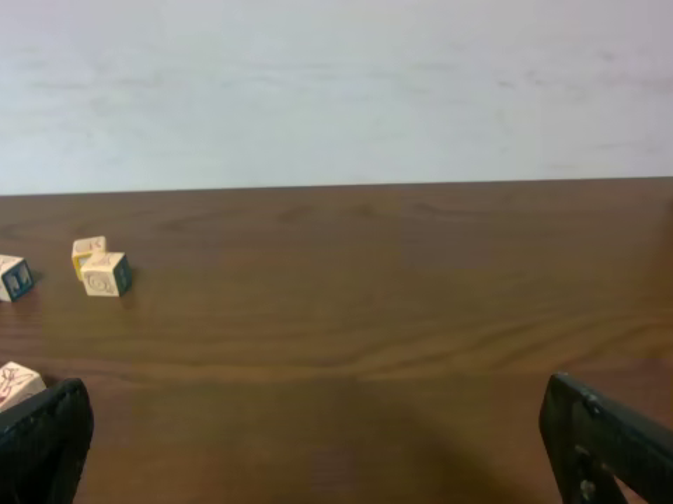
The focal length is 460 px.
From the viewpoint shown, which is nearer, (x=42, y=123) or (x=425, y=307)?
(x=425, y=307)

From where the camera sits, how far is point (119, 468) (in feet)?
0.84

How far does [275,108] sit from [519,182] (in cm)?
33.9

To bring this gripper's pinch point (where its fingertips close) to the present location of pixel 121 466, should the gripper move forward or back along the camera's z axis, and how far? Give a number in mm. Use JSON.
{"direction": "forward", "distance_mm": 162}

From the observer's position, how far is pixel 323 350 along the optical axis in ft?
1.13

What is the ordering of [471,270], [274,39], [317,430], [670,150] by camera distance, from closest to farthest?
[317,430] < [471,270] < [274,39] < [670,150]

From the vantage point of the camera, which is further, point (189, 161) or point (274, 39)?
point (189, 161)

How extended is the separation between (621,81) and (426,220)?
0.31 m

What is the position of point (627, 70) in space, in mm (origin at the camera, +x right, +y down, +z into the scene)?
(354, -222, 574)

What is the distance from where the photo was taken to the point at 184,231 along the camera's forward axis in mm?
498

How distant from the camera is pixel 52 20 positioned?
476 mm

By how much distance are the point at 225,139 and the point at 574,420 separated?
534 millimetres

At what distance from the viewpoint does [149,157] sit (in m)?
0.56

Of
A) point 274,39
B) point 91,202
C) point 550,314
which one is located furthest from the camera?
point 91,202

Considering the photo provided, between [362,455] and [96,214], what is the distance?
0.43m

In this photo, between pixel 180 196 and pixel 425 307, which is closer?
pixel 425 307

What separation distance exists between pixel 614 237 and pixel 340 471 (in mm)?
409

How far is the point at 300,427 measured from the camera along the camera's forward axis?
285 mm

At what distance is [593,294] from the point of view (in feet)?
1.36

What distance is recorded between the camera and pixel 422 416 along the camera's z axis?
296mm

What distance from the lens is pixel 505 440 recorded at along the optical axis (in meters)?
0.28

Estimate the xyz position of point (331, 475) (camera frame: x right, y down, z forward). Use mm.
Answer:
(-3, 127, 258)

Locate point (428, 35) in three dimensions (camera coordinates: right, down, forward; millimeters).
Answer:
(104, -248, 526)

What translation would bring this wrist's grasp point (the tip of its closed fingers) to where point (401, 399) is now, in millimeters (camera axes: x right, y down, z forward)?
(49, 64, 212)

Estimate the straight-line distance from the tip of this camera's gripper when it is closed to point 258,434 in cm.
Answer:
20.6

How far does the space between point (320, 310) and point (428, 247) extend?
0.15m

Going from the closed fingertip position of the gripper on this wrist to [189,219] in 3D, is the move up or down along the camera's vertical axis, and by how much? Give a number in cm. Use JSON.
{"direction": "up", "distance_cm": 7.3}
